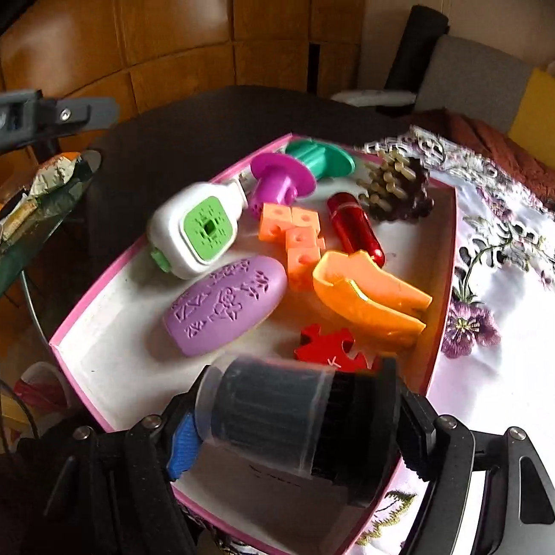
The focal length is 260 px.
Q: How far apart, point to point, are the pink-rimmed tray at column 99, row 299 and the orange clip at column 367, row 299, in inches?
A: I get 6.4 inches.
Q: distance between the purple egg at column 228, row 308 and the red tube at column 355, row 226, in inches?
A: I'd say 4.0 inches.
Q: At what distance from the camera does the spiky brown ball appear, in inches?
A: Somewhere near 6.7 inches.
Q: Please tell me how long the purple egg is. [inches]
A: Maybe 2.8 inches.
